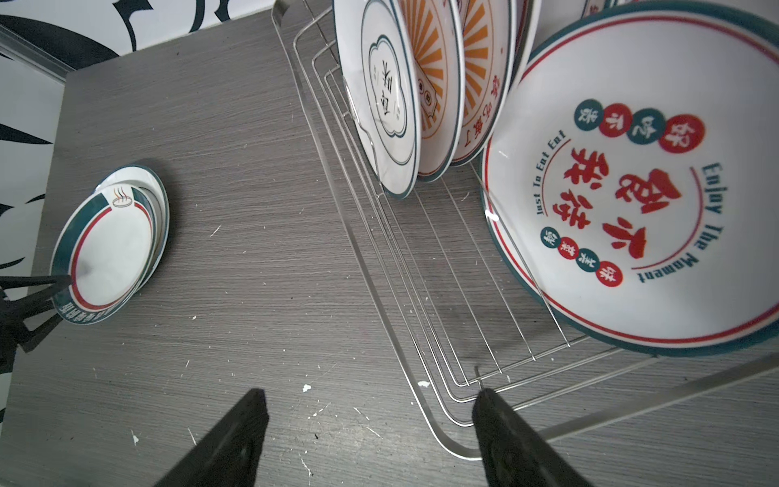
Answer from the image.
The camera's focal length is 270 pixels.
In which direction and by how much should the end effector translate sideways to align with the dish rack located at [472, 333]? Just about 10.4cm right.
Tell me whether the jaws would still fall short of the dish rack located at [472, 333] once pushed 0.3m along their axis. No
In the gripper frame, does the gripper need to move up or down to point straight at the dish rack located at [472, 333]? Shift down.
